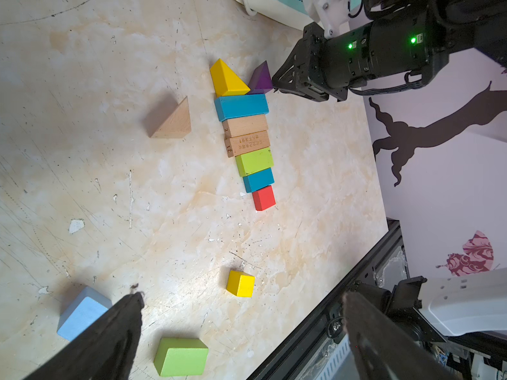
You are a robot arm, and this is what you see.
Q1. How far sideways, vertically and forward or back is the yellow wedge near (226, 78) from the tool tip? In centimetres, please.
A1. Left by 2 centimetres; up by 8 centimetres; forward by 25 centimetres

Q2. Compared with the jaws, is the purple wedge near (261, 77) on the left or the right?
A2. Right

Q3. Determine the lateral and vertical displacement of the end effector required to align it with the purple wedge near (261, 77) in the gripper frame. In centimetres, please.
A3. Right by 3 centimetres; up by 8 centimetres

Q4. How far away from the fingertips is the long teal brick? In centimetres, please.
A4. Approx. 27 centimetres

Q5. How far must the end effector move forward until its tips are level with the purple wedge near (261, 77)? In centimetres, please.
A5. Approx. 30 centimetres

